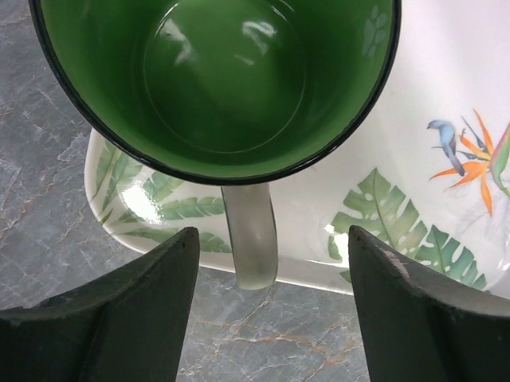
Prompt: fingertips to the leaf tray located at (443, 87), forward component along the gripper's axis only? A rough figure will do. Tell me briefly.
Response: 11 cm or so.

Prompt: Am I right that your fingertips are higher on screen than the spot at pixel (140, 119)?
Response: No.

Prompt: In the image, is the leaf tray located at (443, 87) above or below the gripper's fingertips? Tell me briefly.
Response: The leaf tray located at (443, 87) appears above the gripper's fingertips in the image.

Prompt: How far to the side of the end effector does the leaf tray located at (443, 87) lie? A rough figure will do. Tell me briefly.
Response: Roughly 11 cm to the right.

